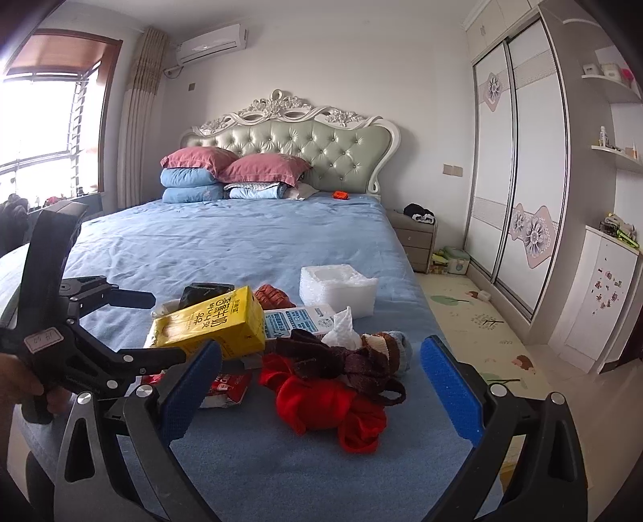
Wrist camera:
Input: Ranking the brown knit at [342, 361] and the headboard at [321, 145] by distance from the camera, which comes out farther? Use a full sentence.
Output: Given the brown knit at [342, 361] and the headboard at [321, 145], the farther one from the lens is the headboard.
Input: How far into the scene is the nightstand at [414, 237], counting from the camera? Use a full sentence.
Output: Looking through the camera, the nightstand at [414, 237] is about 5.8 feet away.
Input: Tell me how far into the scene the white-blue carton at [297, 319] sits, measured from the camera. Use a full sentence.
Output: The range from the camera to the white-blue carton at [297, 319] is 0.8 feet.
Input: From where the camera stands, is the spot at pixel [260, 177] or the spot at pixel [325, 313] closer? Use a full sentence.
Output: Between the spot at pixel [260, 177] and the spot at pixel [325, 313], the one closer to the camera is the spot at pixel [325, 313].
